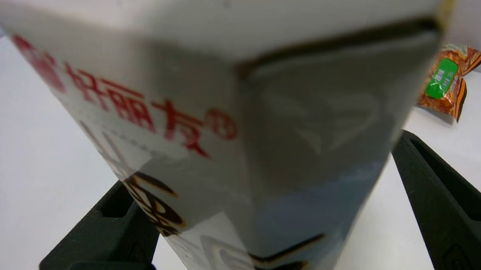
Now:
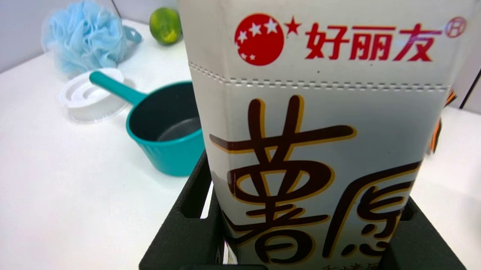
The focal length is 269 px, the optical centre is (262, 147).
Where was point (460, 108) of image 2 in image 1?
out of view
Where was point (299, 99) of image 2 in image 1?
moved
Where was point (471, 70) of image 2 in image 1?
out of view
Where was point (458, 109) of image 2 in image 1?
out of view
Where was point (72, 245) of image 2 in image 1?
[68, 218]
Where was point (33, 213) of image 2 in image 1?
[27, 186]
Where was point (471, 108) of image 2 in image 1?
out of view
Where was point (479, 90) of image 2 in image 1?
out of view
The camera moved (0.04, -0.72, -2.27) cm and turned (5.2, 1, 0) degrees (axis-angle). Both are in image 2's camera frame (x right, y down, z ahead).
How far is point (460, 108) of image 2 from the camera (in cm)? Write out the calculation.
Match in image 1: out of view, so can't triangulate
Estimated depth: about 34.6 cm
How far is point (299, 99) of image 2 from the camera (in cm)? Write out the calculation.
Match in image 1: it moved, so can't triangulate
Estimated depth: about 5.6 cm
